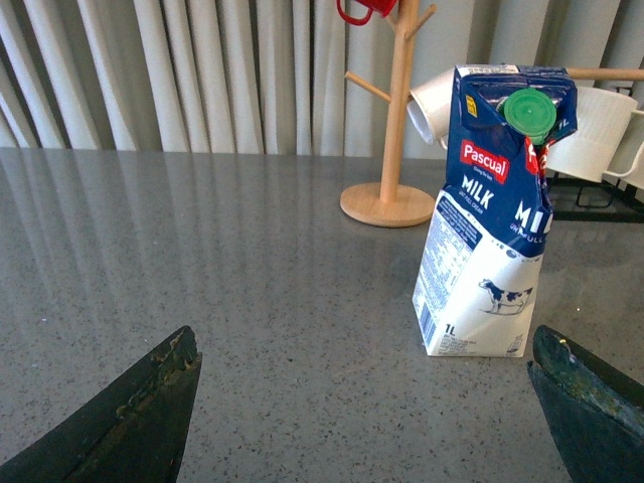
Distance of pixel (514, 457) from the lens?
23.5 centimetres

So how far away from us is pixel (519, 335) in this picture?
28.4 centimetres

What's the camera's distance to pixel (441, 267)?
29.7 centimetres

Check which of pixel (52, 56) and pixel (183, 378) is farther from the camera.
Pixel (52, 56)

